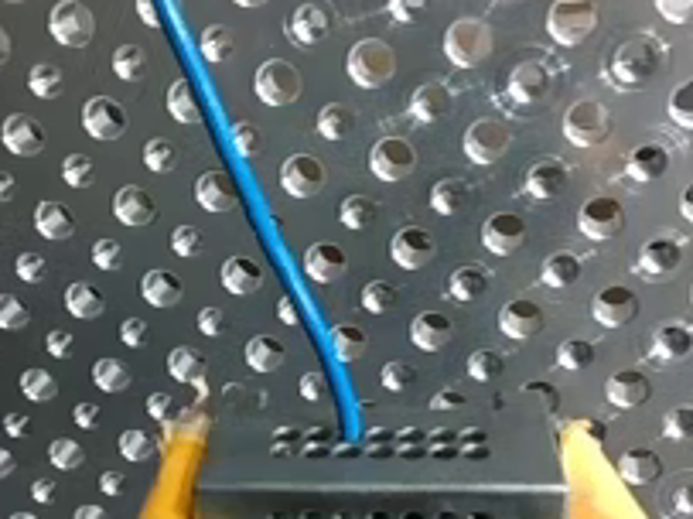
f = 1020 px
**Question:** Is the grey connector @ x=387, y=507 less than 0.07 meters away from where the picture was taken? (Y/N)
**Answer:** N

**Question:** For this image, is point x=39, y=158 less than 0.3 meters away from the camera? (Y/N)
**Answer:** Y

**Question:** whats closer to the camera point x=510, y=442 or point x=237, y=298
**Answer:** point x=510, y=442

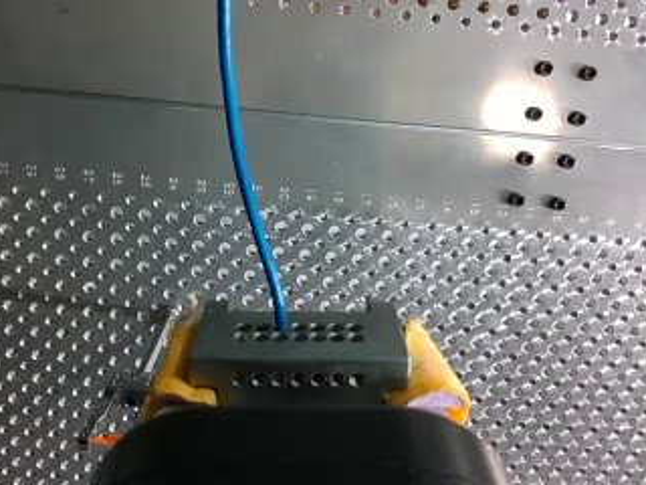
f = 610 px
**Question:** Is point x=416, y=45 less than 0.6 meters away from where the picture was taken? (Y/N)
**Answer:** Y

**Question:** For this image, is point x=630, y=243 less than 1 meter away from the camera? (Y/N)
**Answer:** Y

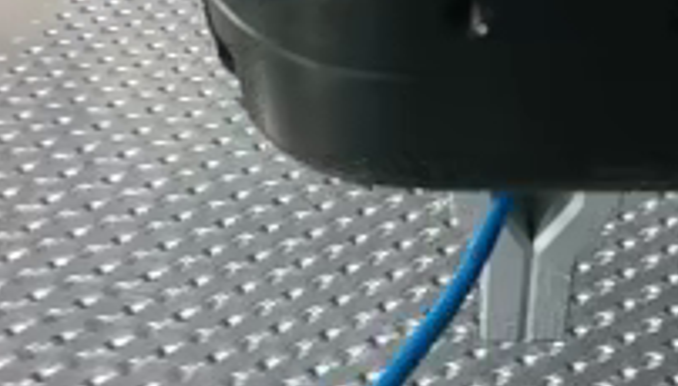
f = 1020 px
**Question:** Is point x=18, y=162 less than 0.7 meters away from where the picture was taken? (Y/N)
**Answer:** Y

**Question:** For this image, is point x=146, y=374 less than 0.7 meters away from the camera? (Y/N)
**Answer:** Y

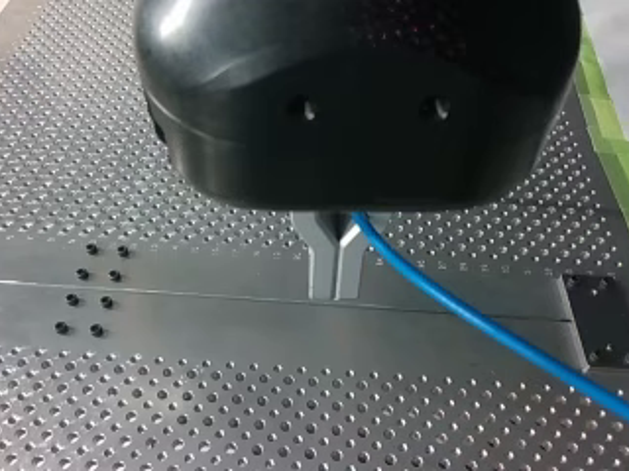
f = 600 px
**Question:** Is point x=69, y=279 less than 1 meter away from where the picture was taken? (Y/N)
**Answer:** Y

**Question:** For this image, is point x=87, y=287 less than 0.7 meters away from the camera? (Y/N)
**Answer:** Y

